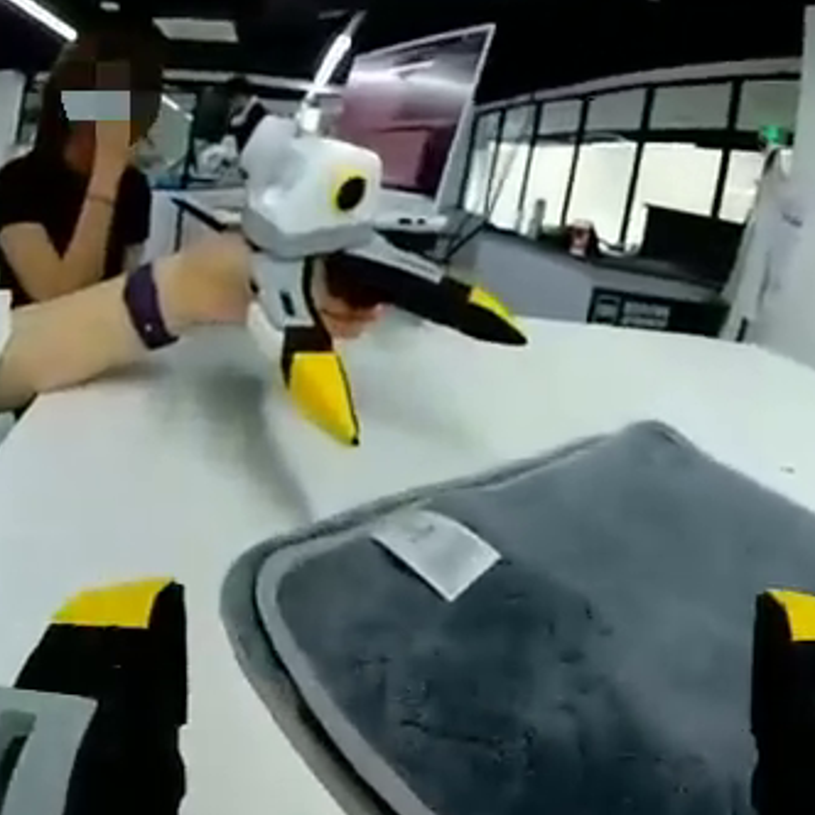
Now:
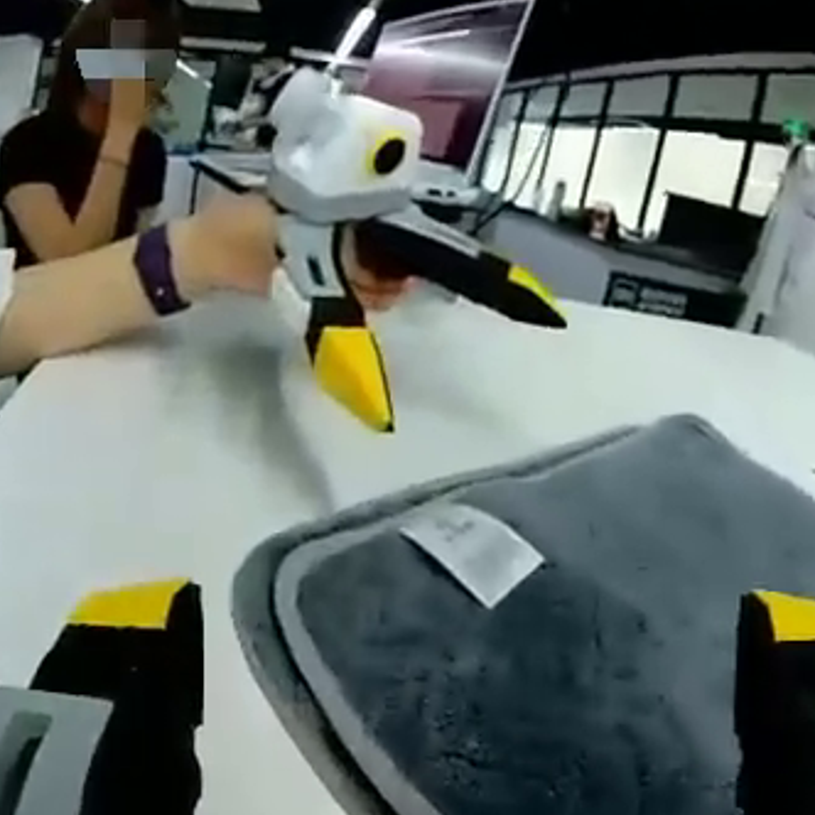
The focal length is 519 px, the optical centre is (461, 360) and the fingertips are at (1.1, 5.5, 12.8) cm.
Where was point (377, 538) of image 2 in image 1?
[349, 543]
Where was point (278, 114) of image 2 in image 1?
[248, 158]
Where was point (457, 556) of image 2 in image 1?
[421, 555]
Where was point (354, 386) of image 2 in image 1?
[322, 405]
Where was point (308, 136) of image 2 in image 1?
[276, 178]
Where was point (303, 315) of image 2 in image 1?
[277, 344]
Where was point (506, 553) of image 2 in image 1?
[466, 552]
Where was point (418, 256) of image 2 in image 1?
[385, 284]
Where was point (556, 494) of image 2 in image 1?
[519, 501]
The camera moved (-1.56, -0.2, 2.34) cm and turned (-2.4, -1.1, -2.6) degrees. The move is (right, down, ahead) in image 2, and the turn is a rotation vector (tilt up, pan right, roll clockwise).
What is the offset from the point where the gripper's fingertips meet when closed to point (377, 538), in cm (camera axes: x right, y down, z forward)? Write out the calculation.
Same point in image 1: (349, 543)
Lens distortion: too large to triangulate
Estimated depth ≈ 19.5 cm
Right of the camera ≈ -3.3 cm
Down from the camera ≈ 7.1 cm
From the fingertips = (right, down, depth) - fingertips = (-3.3, 7.1, 19.5) - (1.1, 5.5, 12.8) = (-4.4, 1.6, 6.7) cm
Would the fingertips close on that exact spot? no
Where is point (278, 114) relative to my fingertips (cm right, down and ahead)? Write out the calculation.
Same point in image 1: (248, 158)
Lens distortion: too large to triangulate
Estimated depth ≈ 25.9 cm
Right of the camera ≈ -10.5 cm
Down from the camera ≈ -14.1 cm
From the fingertips = (right, down, depth) - fingertips = (-10.5, -14.1, 25.9) - (1.1, 5.5, 12.8) = (-11.6, -19.6, 13.1) cm
Would the fingertips close on that exact spot? no
